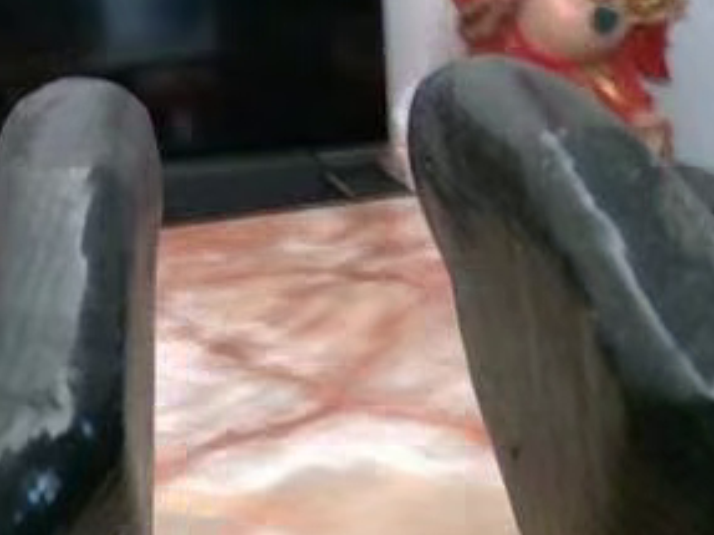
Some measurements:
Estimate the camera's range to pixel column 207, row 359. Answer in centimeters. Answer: Approximately 58.5 cm.
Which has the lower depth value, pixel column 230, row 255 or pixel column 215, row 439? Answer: Pixel column 215, row 439.
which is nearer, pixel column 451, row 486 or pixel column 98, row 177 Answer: Pixel column 98, row 177.
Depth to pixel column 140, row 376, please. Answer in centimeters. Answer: Approximately 6.9 cm.
